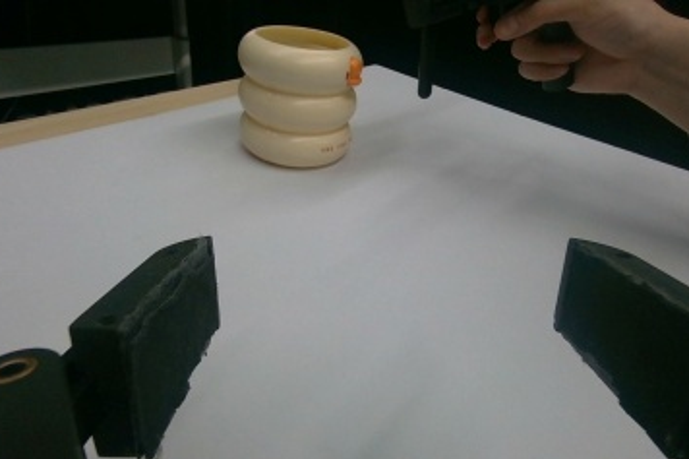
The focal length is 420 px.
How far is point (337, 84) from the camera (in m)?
0.331
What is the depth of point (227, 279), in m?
0.252
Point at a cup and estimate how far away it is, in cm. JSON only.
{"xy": [300, 62], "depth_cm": 31.4}
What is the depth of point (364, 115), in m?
0.496
